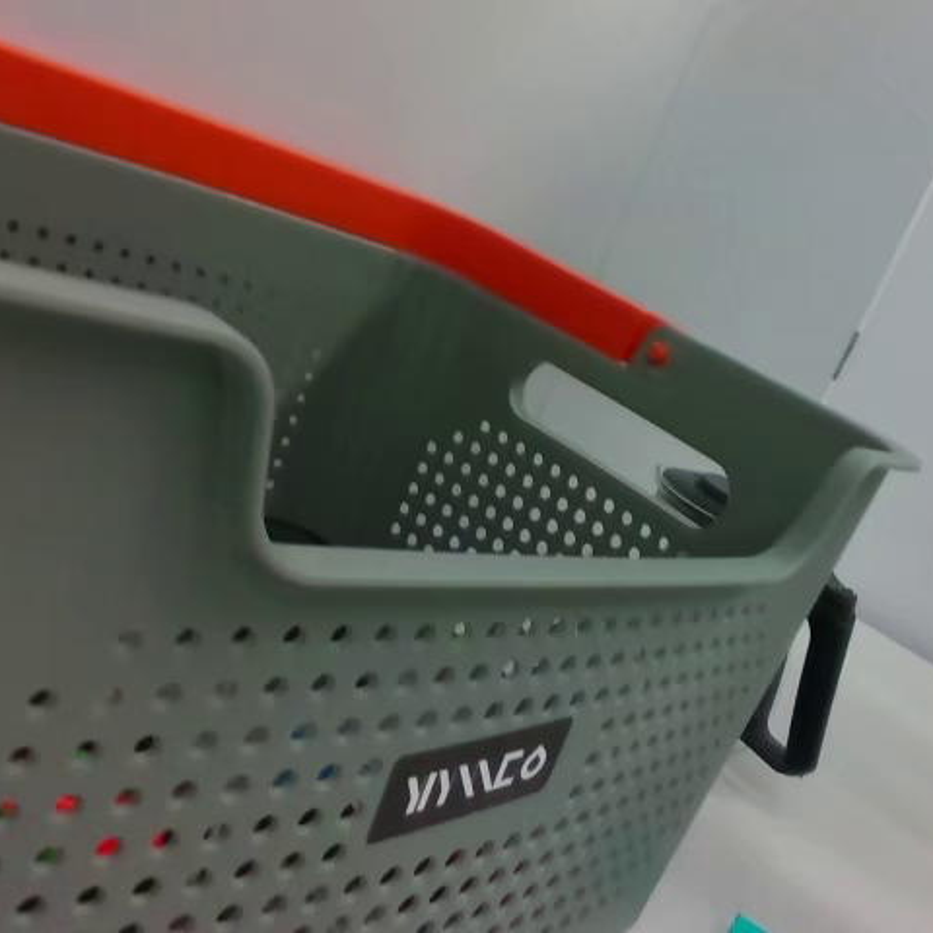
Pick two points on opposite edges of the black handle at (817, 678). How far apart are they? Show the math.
Real span ≈ 8.2 cm
Opposite edges: (769, 765), (854, 614)
Apparent span = √((854 - 769)² + (765 - 614)²) = 173 px
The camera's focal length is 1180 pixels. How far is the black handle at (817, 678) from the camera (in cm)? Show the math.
Distance from the camera = focal length × real span / apparent span = 1180 × 8.2 / 173 = 55.9 cm
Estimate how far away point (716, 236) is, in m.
0.724
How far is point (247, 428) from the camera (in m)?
0.168
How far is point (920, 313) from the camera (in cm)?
94.1
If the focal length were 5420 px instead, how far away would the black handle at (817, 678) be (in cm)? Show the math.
Distance from the camera = focal length × real span / apparent span = 5420 × 8.2 / 173 = 256.9 cm
